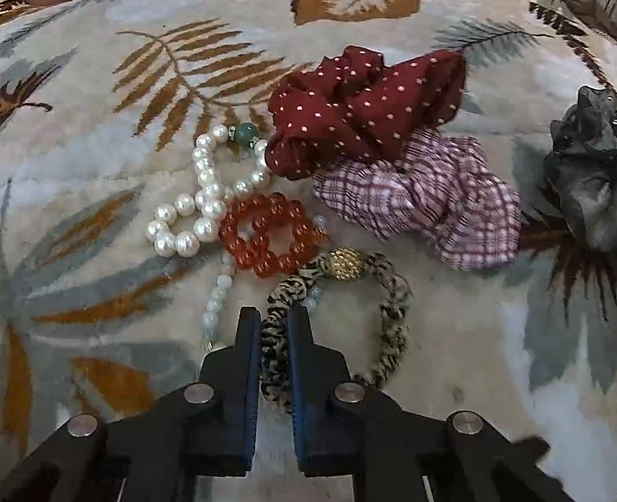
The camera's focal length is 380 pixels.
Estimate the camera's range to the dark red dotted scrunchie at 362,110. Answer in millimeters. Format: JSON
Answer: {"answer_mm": 132}
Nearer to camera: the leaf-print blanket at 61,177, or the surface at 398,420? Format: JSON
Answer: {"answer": "surface at 398,420"}
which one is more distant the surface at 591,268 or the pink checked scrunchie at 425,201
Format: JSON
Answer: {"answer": "surface at 591,268"}
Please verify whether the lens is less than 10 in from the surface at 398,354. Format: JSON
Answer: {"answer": true}
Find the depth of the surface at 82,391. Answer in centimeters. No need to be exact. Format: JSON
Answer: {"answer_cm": 11}
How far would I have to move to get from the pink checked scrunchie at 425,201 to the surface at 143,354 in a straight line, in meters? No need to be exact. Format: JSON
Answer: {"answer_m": 0.11}
